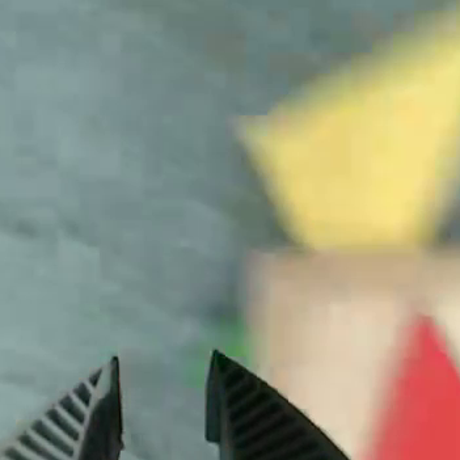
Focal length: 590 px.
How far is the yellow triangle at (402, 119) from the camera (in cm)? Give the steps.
Physical size ≈ 4.9 cm
Edges: (366, 54), (450, 207)
Size in the image = √((450 - 366)² + (207 - 54)²) = 175 px
Distance = focal length · physical size / size in the image = 590 · 4.9 / 175 = 16.5 cm
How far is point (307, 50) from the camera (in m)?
0.152
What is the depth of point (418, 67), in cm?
15.4
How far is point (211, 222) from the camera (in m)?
0.164
